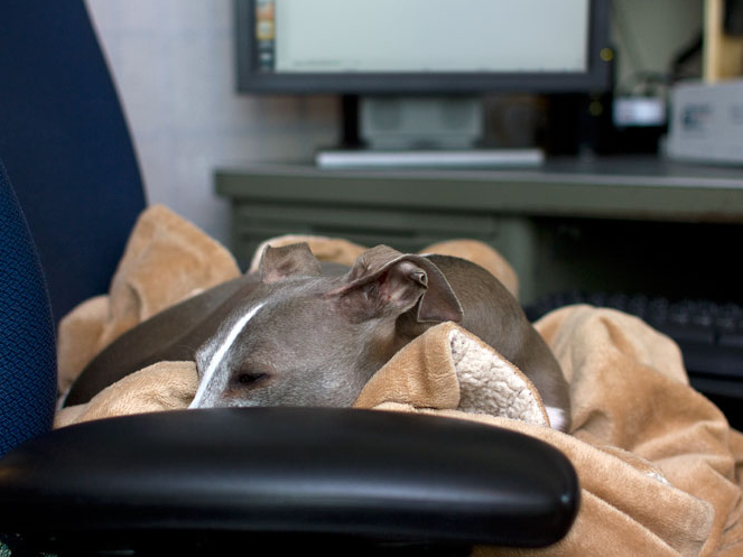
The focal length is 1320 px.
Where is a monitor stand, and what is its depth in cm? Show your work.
Location: (417, 136)
Edges: (321, 151), (542, 151)
Span in pixels = 542 − 321 = 221 px
Actual span ≈ 26.0 cm
Depth = focal length × actual span ÷ span in pixels = 1320 × 26.0 ÷ 221 = 155.3 cm
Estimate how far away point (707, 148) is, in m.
1.445
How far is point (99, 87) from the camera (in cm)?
110.0
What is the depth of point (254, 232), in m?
1.496
